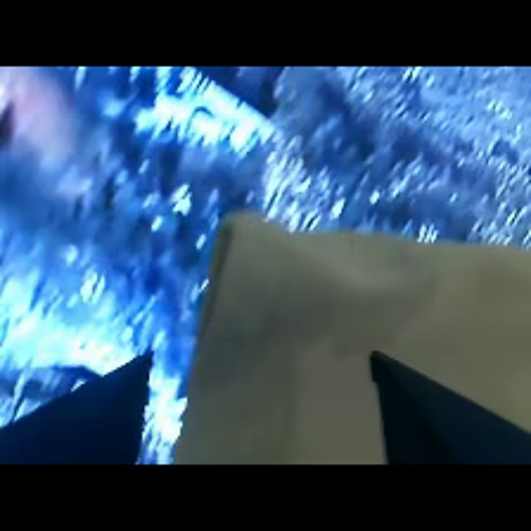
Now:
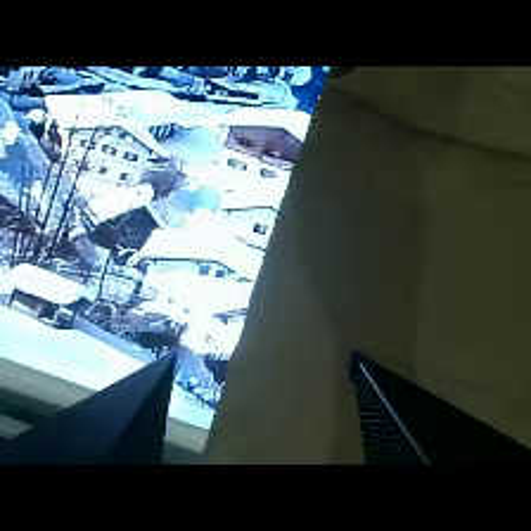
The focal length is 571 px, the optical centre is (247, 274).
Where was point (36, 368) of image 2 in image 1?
out of view
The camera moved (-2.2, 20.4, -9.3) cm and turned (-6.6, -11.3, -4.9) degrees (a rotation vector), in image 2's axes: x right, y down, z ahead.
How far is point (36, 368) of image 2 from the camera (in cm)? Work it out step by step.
Same point in image 1: out of view, so can't triangulate
Estimated depth ~ 32.4 cm
